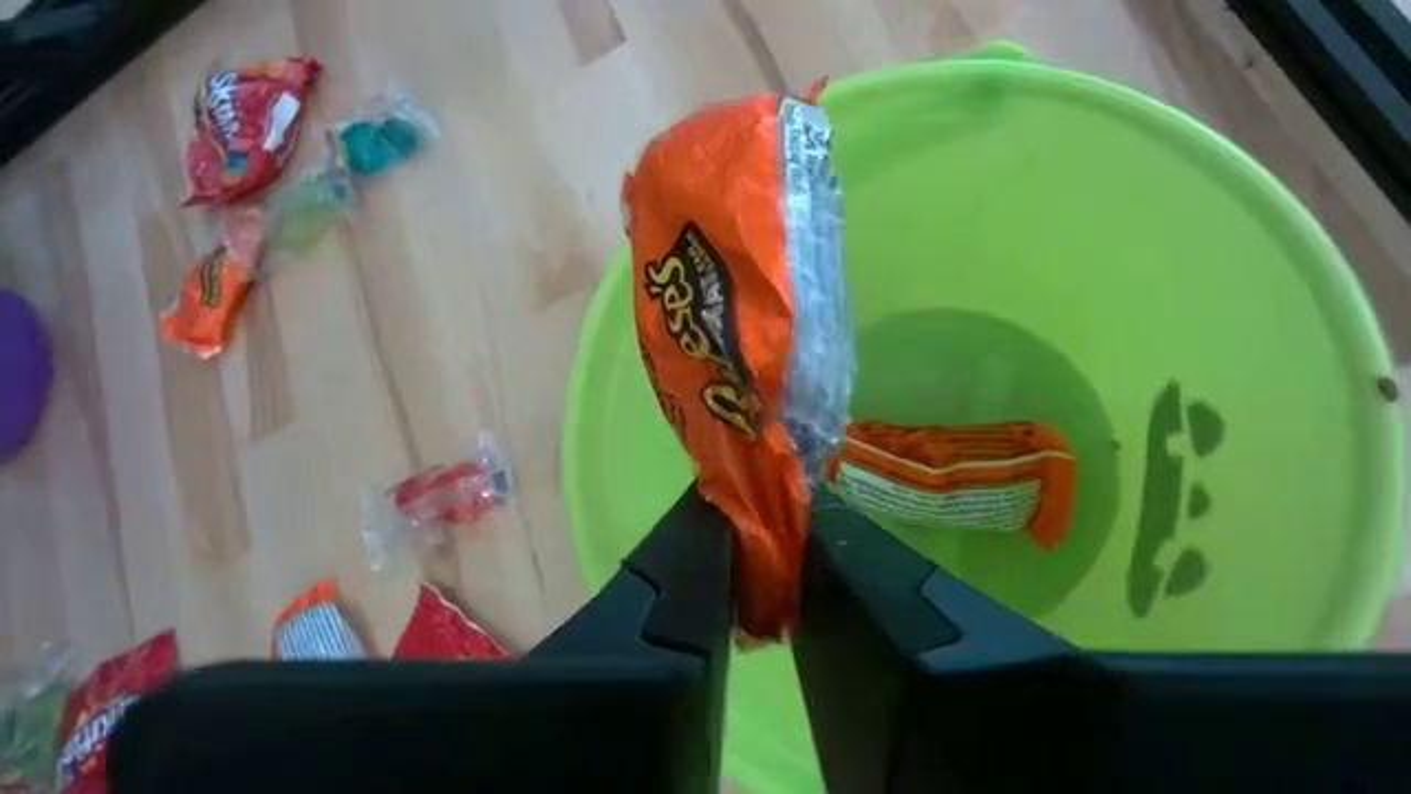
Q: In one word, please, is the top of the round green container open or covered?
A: Open
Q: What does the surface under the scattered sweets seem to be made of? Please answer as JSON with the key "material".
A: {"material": "wood"}
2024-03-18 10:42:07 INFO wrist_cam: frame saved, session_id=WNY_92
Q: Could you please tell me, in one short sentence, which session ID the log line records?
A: The session ID is WNY_92.
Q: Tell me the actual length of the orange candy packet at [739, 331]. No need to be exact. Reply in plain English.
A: Along its longest axis, the orange candy packet at [739, 331] measures 7 cm.
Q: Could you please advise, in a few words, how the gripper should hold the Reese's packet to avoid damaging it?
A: Gently, without crushing it.
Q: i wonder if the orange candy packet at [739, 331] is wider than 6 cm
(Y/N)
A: N
